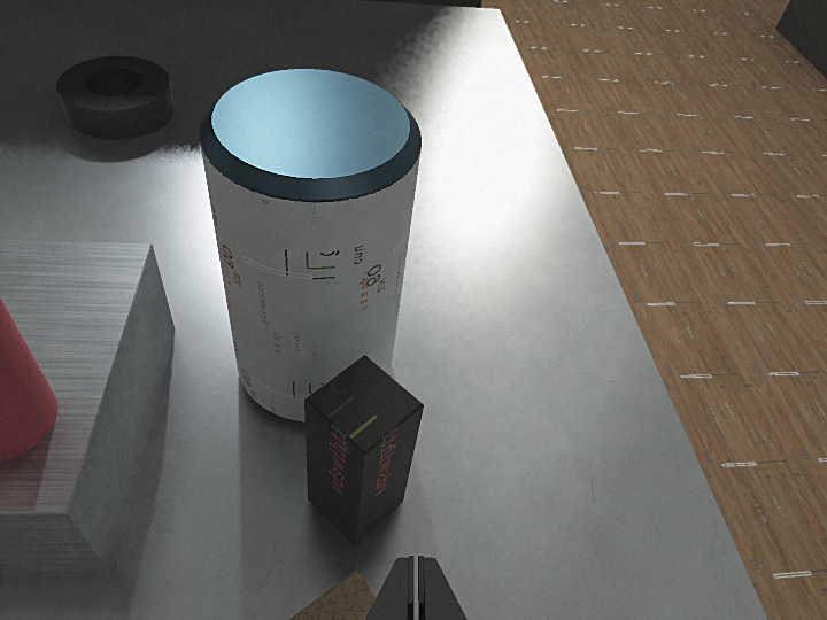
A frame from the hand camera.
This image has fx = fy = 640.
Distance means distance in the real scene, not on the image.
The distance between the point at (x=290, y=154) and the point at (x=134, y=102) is 24 cm.
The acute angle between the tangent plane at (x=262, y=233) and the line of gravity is 0 deg.
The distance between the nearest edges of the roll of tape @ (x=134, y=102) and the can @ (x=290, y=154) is 16 cm.
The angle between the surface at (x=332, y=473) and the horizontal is 90 deg.
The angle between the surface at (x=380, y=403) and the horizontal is 0 deg.
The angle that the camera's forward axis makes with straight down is 42 deg.
